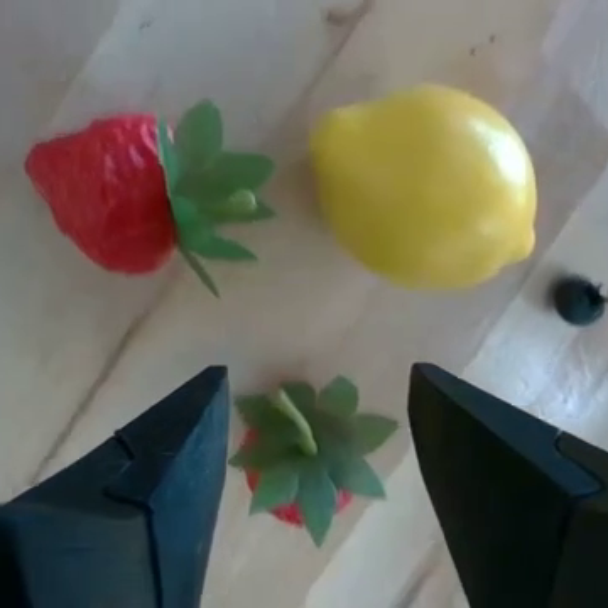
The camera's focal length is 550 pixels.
Hey, how wide's the lemon at pixel [426, 183]?
a. 2 cm b. 4 cm c. 3 cm
b.
Check which of the strawberry at pixel [309, 439] and the lemon at pixel [426, 183] is farther from the camera.
a. the lemon b. the strawberry
b.
